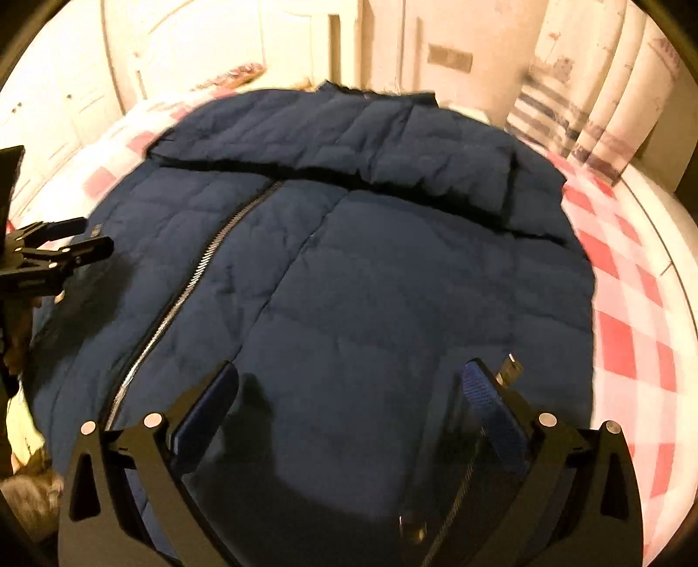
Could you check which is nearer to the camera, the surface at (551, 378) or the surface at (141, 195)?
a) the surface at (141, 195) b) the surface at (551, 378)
b) the surface at (551, 378)
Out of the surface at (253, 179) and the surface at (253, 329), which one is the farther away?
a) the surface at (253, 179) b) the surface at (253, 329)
a) the surface at (253, 179)
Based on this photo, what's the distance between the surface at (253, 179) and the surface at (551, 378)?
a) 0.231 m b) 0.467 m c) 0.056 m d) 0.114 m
a) 0.231 m
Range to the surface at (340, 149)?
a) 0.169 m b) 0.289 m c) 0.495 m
a) 0.169 m
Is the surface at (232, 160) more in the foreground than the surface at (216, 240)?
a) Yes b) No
b) No
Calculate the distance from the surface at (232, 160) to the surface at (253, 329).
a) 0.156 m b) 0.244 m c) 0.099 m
a) 0.156 m
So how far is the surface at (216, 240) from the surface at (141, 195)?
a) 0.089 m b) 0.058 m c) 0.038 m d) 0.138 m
d) 0.138 m
